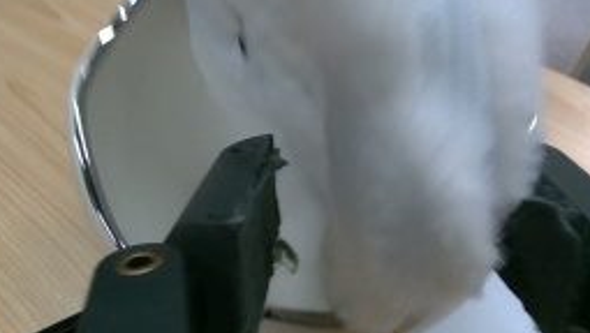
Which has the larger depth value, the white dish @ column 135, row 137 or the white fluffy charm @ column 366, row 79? white dish
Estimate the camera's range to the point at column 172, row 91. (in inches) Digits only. 6.8
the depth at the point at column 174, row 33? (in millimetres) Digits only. 165
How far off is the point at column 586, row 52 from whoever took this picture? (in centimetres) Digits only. 132.7
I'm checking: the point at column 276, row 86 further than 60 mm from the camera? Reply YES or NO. YES.
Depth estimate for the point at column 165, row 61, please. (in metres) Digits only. 0.168
